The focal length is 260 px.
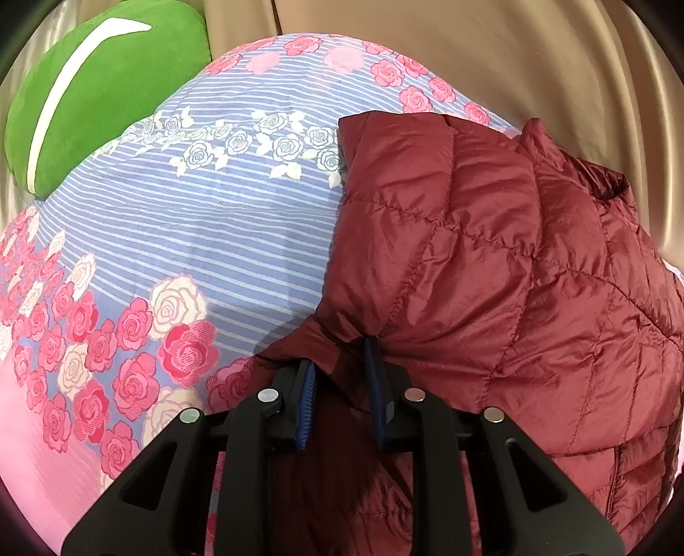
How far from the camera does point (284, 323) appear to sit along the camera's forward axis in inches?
4.92

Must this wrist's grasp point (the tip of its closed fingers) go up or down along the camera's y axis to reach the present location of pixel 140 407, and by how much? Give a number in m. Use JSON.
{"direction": "down", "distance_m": 0.028}

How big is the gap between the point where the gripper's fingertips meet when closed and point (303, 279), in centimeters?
4.0

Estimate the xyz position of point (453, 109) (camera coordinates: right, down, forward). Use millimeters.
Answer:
(113, -171, 208)

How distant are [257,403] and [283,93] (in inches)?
8.66

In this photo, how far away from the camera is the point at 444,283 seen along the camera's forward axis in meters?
0.108

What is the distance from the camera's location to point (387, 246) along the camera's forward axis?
0.112 meters

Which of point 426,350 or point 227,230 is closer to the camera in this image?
point 426,350

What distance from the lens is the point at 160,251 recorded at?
0.436 ft

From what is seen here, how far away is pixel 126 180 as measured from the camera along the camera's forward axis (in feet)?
0.527

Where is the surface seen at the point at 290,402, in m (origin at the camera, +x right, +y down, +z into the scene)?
(-0.016, 0.040, 0.076)

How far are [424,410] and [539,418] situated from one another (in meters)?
0.070

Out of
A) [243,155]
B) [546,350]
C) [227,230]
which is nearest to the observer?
[546,350]

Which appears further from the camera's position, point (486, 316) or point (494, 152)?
point (494, 152)

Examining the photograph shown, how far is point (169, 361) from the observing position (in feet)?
0.339

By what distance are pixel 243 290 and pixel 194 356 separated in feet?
0.140

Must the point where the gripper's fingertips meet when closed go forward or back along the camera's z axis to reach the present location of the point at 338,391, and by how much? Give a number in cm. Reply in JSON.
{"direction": "back", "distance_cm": 3.0}

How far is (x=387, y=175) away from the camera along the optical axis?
0.127 m

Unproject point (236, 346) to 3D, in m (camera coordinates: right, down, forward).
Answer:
(-0.050, 0.033, 0.115)

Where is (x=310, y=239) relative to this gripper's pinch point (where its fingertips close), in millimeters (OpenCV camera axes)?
(-18, -58, 22)

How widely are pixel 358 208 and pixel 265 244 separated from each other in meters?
0.059

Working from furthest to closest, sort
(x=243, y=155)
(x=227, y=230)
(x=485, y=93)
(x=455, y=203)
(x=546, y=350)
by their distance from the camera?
(x=485, y=93) → (x=243, y=155) → (x=227, y=230) → (x=455, y=203) → (x=546, y=350)

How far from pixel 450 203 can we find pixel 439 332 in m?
0.069

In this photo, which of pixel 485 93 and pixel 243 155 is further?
pixel 485 93

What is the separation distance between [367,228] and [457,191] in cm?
6.0

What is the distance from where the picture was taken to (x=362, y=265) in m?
0.110

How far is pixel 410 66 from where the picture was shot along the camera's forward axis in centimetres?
19.2
